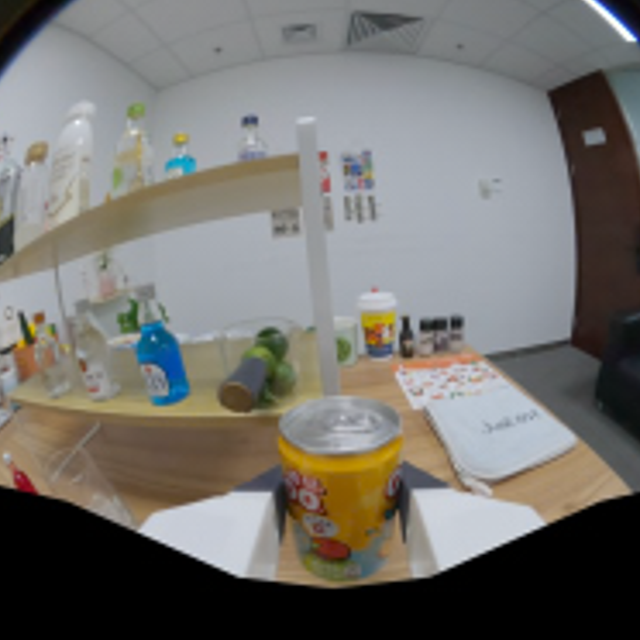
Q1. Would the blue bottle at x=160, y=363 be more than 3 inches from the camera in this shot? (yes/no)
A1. Yes

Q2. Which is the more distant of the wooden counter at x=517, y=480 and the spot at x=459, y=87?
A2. The spot at x=459, y=87

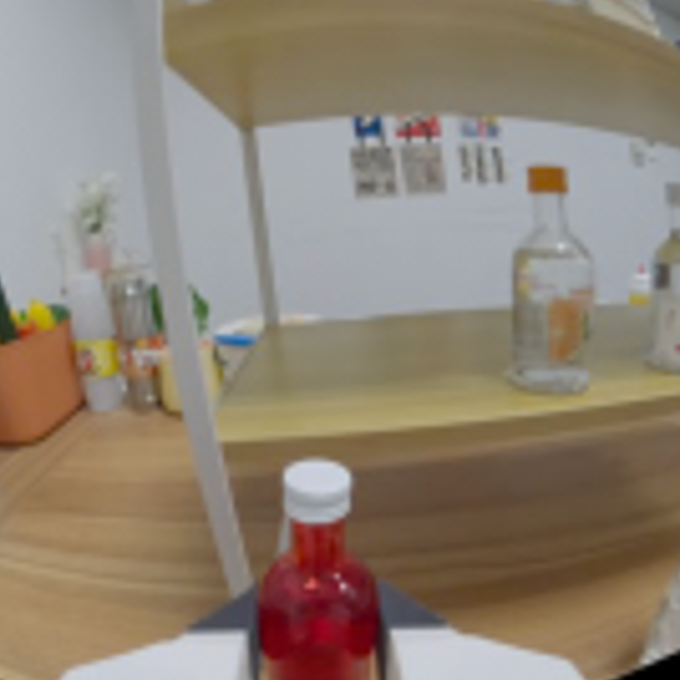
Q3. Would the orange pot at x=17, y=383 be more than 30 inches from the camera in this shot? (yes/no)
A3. No

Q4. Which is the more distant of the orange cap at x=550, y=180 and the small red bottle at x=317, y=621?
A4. The orange cap

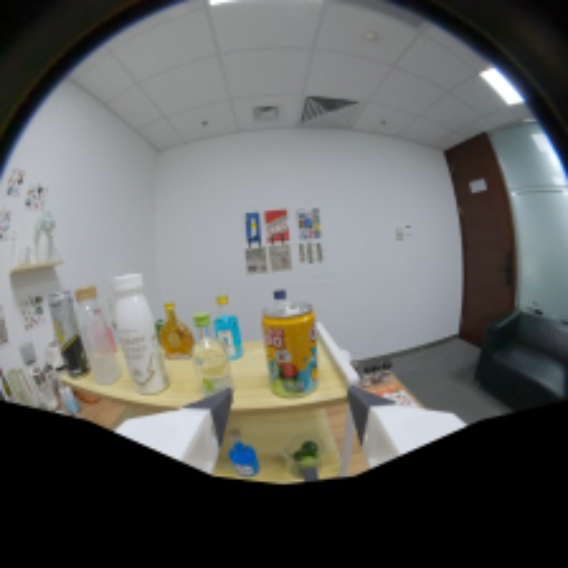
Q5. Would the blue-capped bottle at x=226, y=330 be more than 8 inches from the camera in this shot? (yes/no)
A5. Yes

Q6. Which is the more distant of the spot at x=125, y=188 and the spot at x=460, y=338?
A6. The spot at x=460, y=338

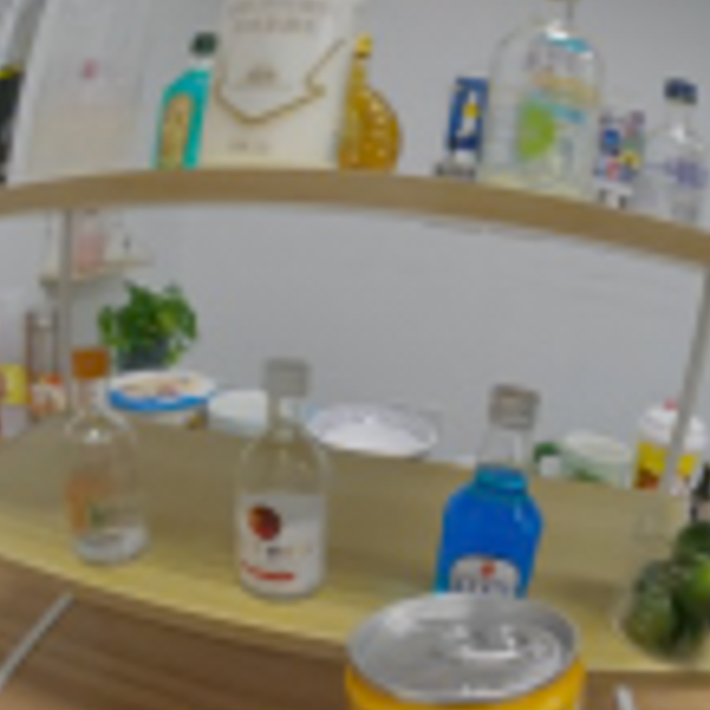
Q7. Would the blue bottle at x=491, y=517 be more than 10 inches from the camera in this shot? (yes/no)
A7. No

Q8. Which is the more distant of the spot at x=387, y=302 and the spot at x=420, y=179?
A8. The spot at x=387, y=302

